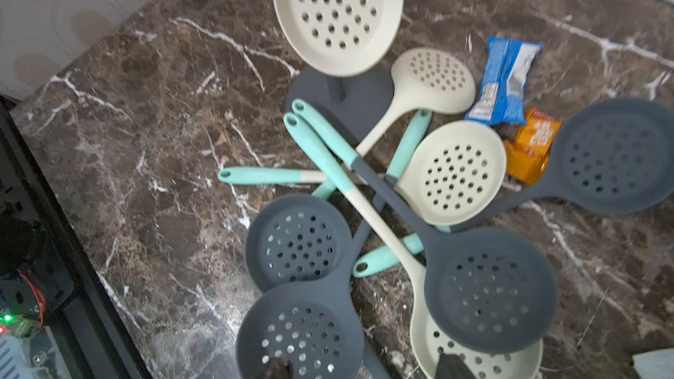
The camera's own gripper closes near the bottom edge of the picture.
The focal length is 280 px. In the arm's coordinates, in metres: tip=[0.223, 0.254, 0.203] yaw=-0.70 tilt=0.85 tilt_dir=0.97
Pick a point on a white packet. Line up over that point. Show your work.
White packet: pixel (670, 378)
Where the gripper would land: (386, 345)
Error right in the image: about 0.227 m
Error up in the image: about -0.019 m
Image right, in the arm's axes = (cos(yaw), sin(yaw)) = (cos(-0.70), sin(-0.70)) = (0.765, -0.644)
Image up, in the arm's axes = (-sin(yaw), cos(yaw)) = (0.644, 0.765)
Move = error right * image right + error up * image up = 0.227 * (0.765, -0.644) + (-0.019) * (0.644, 0.765) = (0.161, -0.161) m
Target = tip + move = (0.223, 0.254) + (0.161, -0.161) = (0.384, 0.093) m
Length of the move = sqrt(0.161^2 + (-0.161)^2) = 0.228 m
Lined up to begin with (within 0.02 m)? 0.228 >= 0.02, so no
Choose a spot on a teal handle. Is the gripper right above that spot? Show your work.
Teal handle: pixel (301, 131)
Where the gripper would land: (386, 345)
Error right in the image: about -0.084 m
Error up in the image: about 0.196 m
Image right, in the arm's axes = (cos(yaw), sin(yaw)) = (cos(-0.70), sin(-0.70)) = (0.765, -0.644)
Image up, in the arm's axes = (-sin(yaw), cos(yaw)) = (0.644, 0.765)
Move = error right * image right + error up * image up = -0.084 * (0.765, -0.644) + 0.196 * (0.644, 0.765) = (0.062, 0.204) m
Target = tip + move = (0.223, 0.254) + (0.062, 0.204) = (0.285, 0.458) m
Length of the move = sqrt(0.062^2 + 0.204^2) = 0.213 m
Lined up (within 0.02 m)? 0.213 >= 0.02, so no
